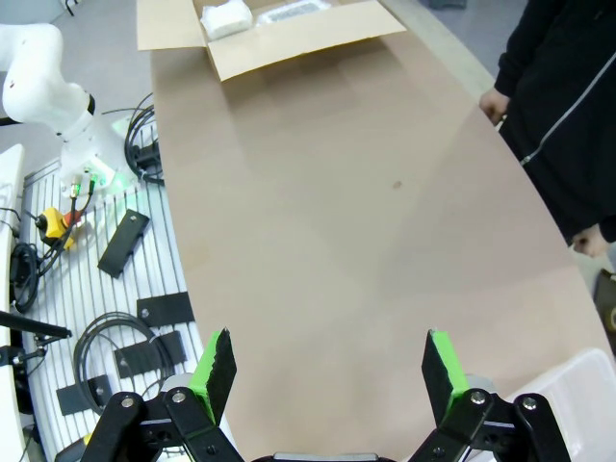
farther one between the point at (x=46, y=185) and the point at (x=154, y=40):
the point at (x=46, y=185)
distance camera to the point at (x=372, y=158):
21.9 inches
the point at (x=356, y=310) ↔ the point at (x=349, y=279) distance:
1.8 inches
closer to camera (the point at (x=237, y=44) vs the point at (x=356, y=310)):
the point at (x=356, y=310)
